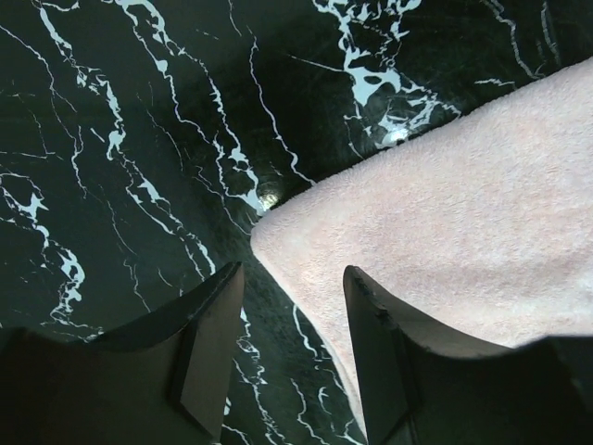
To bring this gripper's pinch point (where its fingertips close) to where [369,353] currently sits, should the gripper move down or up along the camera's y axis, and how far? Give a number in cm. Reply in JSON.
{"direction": "down", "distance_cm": 1.7}

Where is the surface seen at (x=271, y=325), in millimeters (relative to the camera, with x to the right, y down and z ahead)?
(-19, 74, 269)

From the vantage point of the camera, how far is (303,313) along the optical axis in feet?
0.845

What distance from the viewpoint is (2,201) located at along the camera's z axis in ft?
0.832

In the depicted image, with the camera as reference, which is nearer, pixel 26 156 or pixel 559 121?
pixel 559 121

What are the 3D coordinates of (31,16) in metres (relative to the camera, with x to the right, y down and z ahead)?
(-0.158, -0.125, 0.213)

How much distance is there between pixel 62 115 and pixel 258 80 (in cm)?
13.0

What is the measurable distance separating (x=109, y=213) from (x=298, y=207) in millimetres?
133

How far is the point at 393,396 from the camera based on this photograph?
0.077 m

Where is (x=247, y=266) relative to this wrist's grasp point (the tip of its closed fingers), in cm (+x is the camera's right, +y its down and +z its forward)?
(-3.3, 0.9, 10.6)

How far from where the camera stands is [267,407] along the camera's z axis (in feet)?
0.965

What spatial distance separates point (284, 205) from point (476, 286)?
0.141 m

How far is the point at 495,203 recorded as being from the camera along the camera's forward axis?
22.6cm

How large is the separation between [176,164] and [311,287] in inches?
4.86

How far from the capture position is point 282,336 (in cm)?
27.1

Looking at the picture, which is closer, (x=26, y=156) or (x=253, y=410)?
(x=26, y=156)

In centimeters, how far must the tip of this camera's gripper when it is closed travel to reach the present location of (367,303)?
4.9

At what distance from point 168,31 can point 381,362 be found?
214mm

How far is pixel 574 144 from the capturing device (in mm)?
211

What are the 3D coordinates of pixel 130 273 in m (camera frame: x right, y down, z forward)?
(-0.123, 0.035, 0.264)

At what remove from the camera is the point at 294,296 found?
248mm

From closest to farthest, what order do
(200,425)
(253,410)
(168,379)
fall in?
(168,379)
(200,425)
(253,410)

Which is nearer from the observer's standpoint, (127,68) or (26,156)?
(127,68)

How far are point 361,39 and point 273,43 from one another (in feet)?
0.165

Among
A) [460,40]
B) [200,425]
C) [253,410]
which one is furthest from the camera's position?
[253,410]

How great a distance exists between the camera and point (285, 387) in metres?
0.287

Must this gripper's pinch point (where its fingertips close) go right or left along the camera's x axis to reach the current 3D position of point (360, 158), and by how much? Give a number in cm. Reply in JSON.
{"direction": "right", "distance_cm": 4.1}
